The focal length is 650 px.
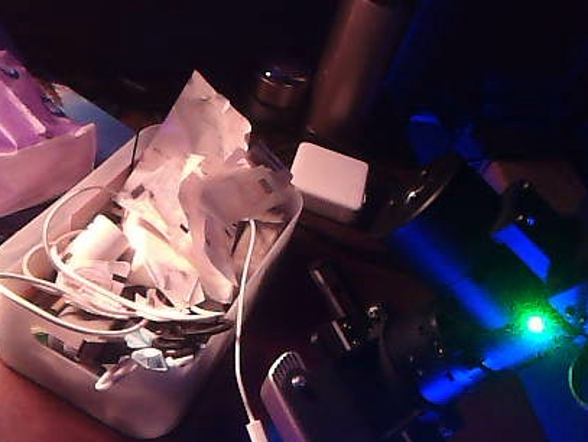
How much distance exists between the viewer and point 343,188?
25.49 inches

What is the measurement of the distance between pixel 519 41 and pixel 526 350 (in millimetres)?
1470

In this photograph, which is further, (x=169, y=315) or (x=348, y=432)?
(x=169, y=315)

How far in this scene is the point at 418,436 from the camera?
38.4 cm

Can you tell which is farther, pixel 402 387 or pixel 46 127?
pixel 46 127

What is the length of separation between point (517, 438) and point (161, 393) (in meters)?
0.295

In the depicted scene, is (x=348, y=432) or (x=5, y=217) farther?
(x=5, y=217)

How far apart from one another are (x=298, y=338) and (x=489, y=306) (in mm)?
232

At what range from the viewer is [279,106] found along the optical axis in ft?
2.331

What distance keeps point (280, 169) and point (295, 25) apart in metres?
0.489

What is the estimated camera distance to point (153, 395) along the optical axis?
1.333 ft

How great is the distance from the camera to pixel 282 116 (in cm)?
71.8

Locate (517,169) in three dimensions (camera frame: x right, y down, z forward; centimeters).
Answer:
(26.2, -6.0, 77.7)

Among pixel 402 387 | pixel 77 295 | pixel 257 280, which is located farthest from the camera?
pixel 257 280

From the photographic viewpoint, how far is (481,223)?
32.1 cm

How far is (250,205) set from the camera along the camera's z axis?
19.98 inches

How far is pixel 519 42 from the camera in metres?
1.650

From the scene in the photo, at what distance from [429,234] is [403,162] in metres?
0.443

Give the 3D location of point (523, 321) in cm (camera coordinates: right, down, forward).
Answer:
(11.4, 5.0, 33.3)

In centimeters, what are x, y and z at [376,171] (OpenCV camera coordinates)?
(9.1, -5.5, 72.6)

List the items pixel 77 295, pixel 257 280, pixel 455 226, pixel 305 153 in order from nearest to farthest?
pixel 455 226 < pixel 77 295 < pixel 257 280 < pixel 305 153

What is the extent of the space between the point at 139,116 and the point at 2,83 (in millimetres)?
180

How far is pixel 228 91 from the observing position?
0.762 metres
